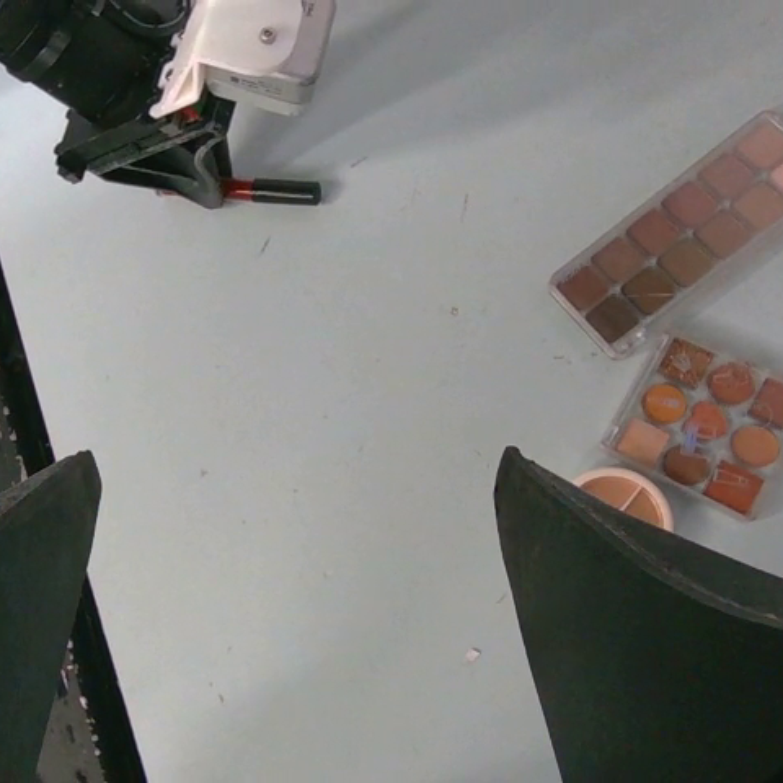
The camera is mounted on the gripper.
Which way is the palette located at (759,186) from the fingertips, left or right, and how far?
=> 21.9 cm to the right
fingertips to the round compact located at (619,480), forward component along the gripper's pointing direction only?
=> Approximately 8.5 cm
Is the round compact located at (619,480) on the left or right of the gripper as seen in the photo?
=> Right
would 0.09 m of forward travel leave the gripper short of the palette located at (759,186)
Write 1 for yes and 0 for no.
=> 1
